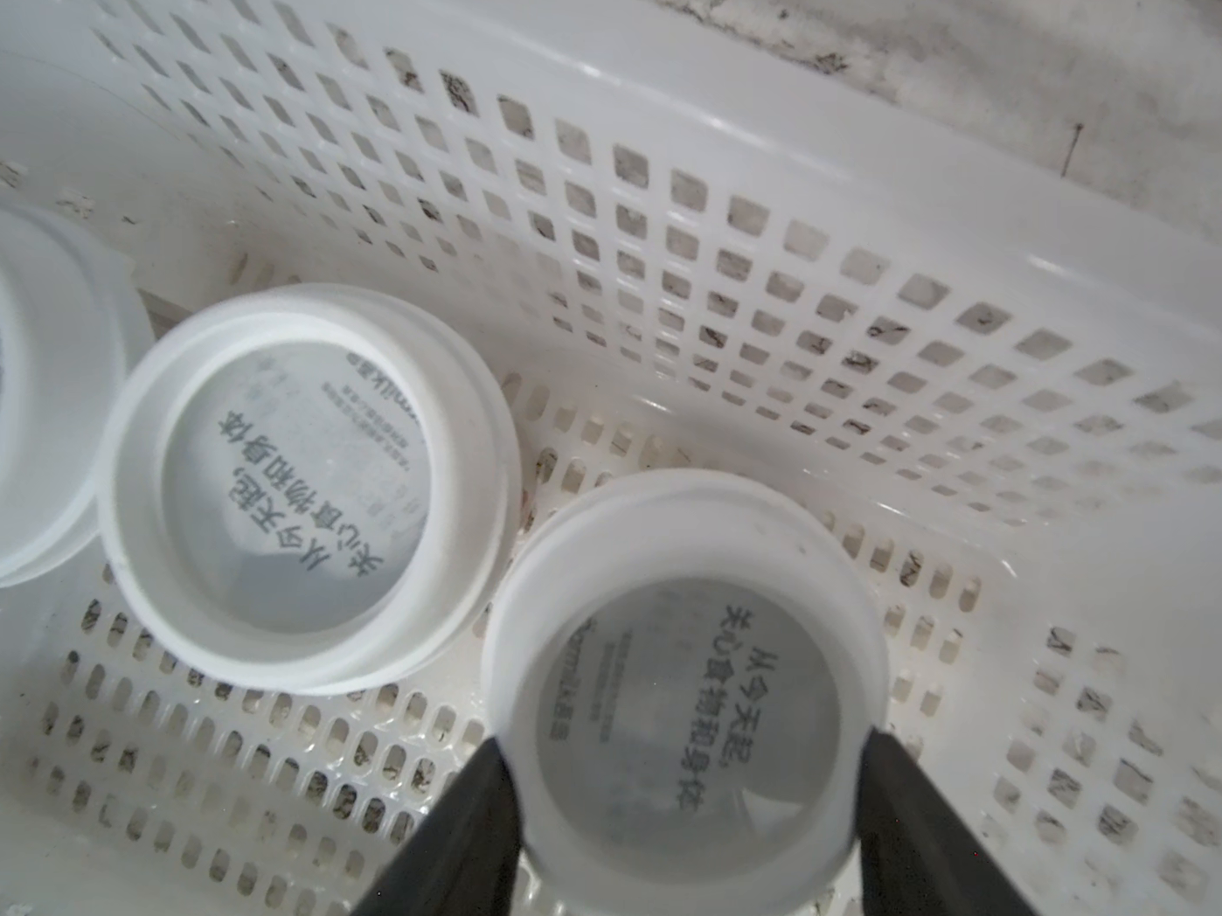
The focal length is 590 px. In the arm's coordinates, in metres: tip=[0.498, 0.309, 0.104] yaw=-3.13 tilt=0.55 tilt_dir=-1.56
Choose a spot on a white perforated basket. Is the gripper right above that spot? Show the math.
White perforated basket: pixel (1161, 494)
Spot straight below the gripper: (676, 776)
Offset right in the picture ≈ 0.100 m
Offset up in the picture ≈ 0.044 m
Picture right, in the arm's axes = (cos(yaw), sin(yaw)) = (cos(-3.13), sin(-3.13)) = (-1.000, -0.012)
Picture up, in the arm's axes = (-sin(yaw), cos(yaw)) = (0.012, -1.000)
Move = offset right * picture right + offset up * picture up = 0.100 * (-1.000, -0.012) + 0.044 * (0.012, -1.000) = (-0.099, -0.045) m
Goal = tip + move = (0.498, 0.309) + (-0.099, -0.045) = (0.399, 0.264) m
Length of the move = sqrt((-0.099)^2 + (-0.045)^2) = 0.109 m
Lined up (within 0.02 m)? 0.109 >= 0.02, so no
